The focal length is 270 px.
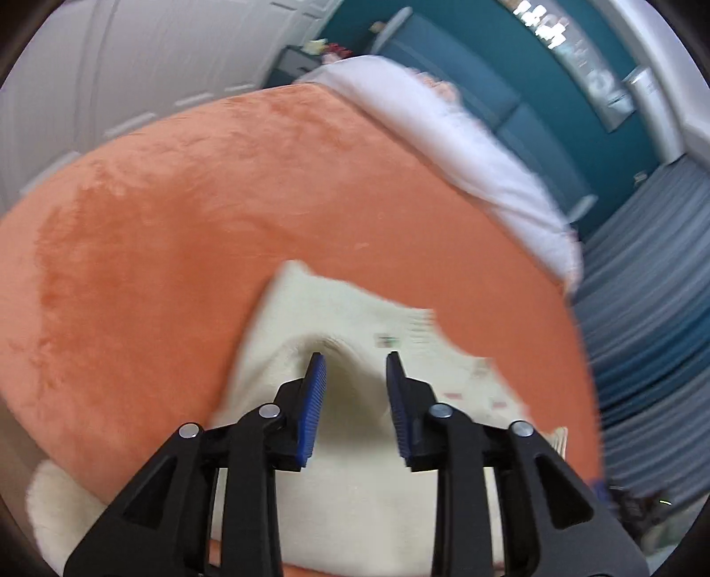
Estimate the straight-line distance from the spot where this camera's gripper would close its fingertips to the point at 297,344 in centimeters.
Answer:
10.6

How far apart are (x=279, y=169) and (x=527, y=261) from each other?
1.051m

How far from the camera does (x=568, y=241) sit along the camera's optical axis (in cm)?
120.5

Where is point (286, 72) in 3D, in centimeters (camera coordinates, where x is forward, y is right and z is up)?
(123.8, -41.7, 131.8)

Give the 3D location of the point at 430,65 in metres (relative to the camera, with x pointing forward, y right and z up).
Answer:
(1.159, 0.446, 1.311)

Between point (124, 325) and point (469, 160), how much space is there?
100.7 centimetres

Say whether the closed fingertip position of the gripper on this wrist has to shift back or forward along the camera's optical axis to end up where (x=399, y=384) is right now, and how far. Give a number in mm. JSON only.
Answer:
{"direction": "back", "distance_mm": 33}

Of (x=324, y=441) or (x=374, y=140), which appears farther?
(x=374, y=140)

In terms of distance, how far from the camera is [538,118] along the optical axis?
1230mm

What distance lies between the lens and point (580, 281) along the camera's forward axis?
1.639 metres

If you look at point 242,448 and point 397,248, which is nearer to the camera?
point 242,448

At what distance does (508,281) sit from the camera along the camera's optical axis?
0.680 m

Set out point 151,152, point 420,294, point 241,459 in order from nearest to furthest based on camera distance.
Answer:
1. point 241,459
2. point 151,152
3. point 420,294

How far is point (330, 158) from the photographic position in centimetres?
47.0

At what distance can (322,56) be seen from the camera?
3.788 ft

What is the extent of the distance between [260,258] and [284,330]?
0.085 m

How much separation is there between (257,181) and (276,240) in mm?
101

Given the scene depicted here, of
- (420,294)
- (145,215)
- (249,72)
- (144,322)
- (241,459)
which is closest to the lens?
(241,459)

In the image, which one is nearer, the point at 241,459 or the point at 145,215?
the point at 241,459

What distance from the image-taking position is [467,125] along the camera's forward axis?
3.320 ft

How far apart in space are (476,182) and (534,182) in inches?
23.94

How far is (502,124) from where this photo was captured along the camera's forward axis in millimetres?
1319

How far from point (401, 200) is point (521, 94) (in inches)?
61.95

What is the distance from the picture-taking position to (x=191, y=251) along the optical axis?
0.224 meters

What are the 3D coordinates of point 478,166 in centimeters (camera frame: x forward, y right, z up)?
(83.8, 44.4, 44.0)

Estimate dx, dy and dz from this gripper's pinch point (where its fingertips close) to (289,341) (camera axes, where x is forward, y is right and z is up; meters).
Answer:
(0.095, -0.055, -0.010)

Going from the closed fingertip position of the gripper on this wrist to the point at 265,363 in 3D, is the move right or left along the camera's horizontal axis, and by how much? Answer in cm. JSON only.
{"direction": "left", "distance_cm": 7.1}
